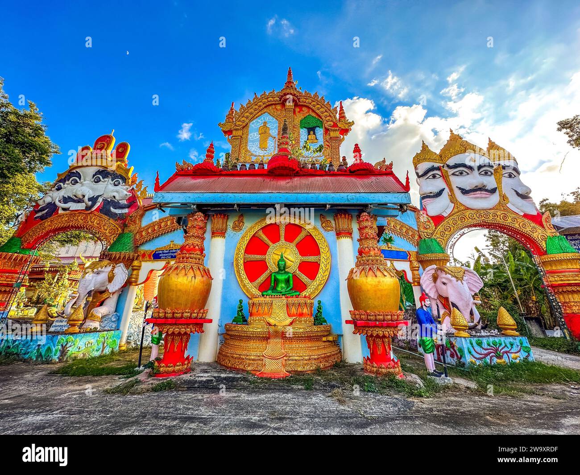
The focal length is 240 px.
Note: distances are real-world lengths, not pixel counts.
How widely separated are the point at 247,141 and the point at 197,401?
35.0 ft

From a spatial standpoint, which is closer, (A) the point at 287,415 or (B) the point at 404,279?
(A) the point at 287,415

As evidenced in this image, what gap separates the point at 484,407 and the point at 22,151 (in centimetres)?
2217

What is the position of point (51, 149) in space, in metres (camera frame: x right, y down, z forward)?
(-14.50, -5.35, 14.56)

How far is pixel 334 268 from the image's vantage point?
25.8 ft

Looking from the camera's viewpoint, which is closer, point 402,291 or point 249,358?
point 249,358

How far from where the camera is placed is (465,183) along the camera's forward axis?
12.6m

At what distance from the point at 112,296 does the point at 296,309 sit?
9.53m

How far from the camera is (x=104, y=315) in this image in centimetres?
1055

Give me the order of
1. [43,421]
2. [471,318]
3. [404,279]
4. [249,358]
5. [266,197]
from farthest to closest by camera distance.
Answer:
1. [404,279]
2. [471,318]
3. [266,197]
4. [249,358]
5. [43,421]

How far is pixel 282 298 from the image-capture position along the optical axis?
6.44 m

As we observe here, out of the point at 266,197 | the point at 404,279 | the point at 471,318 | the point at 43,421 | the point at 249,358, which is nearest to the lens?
the point at 43,421

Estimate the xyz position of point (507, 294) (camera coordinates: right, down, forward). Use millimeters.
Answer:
(16293, 4278, 17906)

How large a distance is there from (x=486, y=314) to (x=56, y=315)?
71.2 feet

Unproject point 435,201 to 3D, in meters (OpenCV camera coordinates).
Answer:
(7.55, -1.88, 12.42)

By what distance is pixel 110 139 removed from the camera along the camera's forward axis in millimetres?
13453

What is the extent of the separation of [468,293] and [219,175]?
1047 centimetres

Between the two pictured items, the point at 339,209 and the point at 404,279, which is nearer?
the point at 339,209

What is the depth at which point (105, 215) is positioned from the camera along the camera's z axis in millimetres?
12125

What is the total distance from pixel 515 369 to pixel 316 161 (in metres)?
10.0

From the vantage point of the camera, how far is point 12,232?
523 inches

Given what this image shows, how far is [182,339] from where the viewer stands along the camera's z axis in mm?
5930
